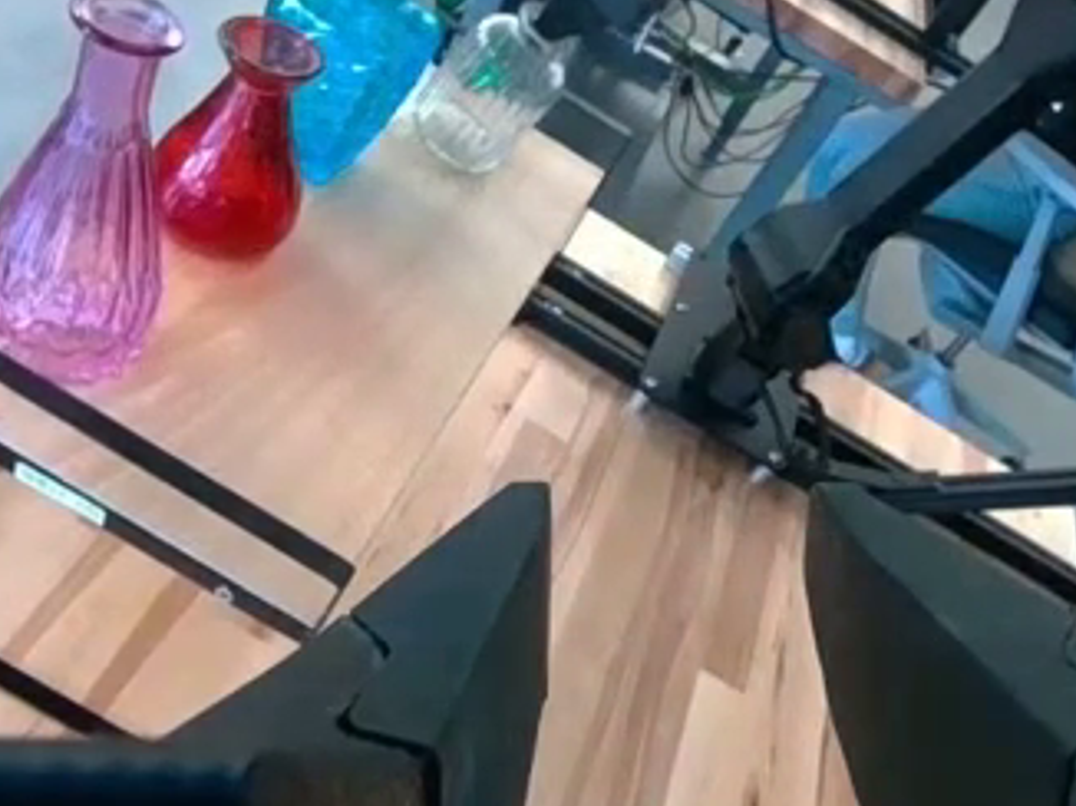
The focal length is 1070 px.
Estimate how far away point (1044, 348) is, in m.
2.02
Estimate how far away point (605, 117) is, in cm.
282.2
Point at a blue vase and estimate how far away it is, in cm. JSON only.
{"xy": [351, 4], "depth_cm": 50.4}
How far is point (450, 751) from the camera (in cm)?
6.1
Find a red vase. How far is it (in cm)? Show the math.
Pixel: (229, 156)
Endpoints: (217, 251), (250, 19)
Apparent span = √((250 - 217)² + (251 - 19)²) = 234 px
True span ≈ 10.3 cm
Depth = focal length × true span / apparent span = 1070 × 10.3 / 234 = 47.1 cm
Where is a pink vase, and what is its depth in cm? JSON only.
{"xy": [67, 282], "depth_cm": 38.9}
